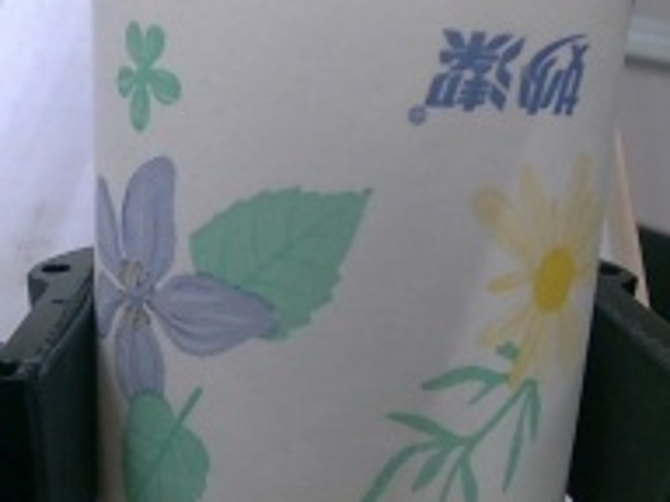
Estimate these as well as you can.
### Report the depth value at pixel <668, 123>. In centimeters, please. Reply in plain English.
The z-distance from the camera to pixel <668, 123> is 104.7 centimeters.

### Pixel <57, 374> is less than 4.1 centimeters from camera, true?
no

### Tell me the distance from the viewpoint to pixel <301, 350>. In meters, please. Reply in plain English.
The camera sees pixel <301, 350> at a depth of 0.069 meters.

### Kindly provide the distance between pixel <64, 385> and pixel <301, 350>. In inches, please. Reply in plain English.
distance from pixel <64, 385> to pixel <301, 350> is roughly 1.1 inches

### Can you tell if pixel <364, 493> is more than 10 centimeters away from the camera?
no

